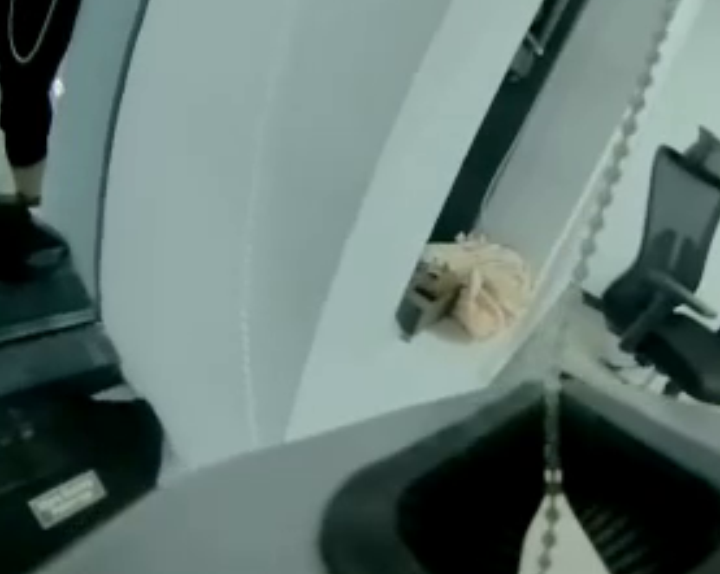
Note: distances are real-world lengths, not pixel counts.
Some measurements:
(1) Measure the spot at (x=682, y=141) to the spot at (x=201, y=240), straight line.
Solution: 231.6 centimeters
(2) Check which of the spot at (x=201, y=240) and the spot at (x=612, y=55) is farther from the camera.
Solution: the spot at (x=612, y=55)
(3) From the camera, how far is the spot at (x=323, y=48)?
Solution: 18.8 centimeters
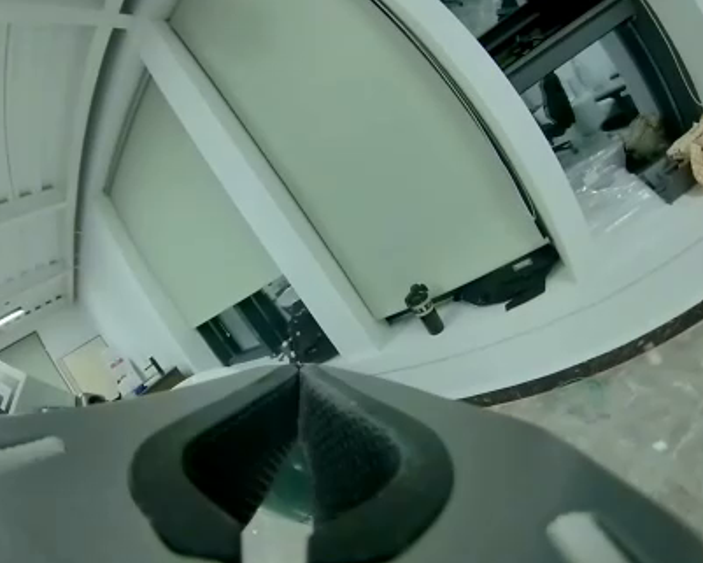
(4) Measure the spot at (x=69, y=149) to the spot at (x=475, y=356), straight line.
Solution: 270.6 centimeters
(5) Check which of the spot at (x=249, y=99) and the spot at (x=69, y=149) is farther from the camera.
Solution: the spot at (x=69, y=149)
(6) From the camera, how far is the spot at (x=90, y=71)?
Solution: 73.7 centimeters
